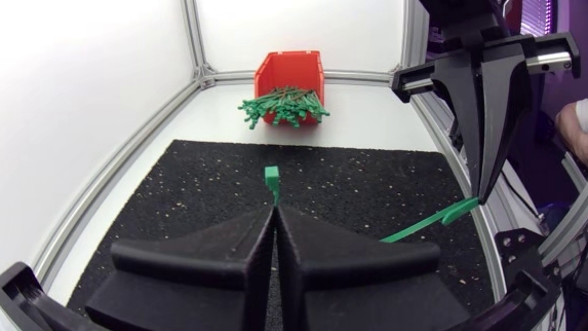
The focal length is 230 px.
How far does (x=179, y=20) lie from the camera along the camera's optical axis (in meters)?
0.574

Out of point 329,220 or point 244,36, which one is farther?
point 244,36

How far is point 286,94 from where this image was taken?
0.524m

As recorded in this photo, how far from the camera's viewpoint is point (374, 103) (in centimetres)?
59.5

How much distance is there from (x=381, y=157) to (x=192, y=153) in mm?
368

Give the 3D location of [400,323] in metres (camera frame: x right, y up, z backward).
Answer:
(0.019, -0.027, -0.030)

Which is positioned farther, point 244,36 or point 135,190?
point 244,36

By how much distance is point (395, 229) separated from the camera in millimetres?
295

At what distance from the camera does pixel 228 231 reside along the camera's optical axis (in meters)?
0.063

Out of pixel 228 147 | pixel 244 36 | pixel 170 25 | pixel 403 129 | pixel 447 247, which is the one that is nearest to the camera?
pixel 447 247

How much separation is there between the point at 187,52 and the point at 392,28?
684mm

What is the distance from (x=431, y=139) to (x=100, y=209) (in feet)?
2.365

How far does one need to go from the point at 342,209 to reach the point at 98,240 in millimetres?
413

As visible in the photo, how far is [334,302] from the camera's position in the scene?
3.6cm

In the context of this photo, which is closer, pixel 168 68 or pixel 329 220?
pixel 329 220

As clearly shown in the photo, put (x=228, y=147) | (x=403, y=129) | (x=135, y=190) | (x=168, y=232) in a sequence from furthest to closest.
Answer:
(x=403, y=129), (x=228, y=147), (x=135, y=190), (x=168, y=232)

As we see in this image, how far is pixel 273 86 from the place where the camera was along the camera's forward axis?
632 millimetres

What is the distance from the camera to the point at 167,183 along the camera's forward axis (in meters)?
0.375

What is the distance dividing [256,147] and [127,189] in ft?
0.917

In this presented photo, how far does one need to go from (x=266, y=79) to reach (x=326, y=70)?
269 mm

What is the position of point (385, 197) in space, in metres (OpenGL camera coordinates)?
(0.141, -0.051, -0.339)

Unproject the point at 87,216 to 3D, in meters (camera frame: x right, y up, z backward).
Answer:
(-0.389, -0.109, -0.307)

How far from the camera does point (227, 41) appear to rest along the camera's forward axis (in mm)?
681
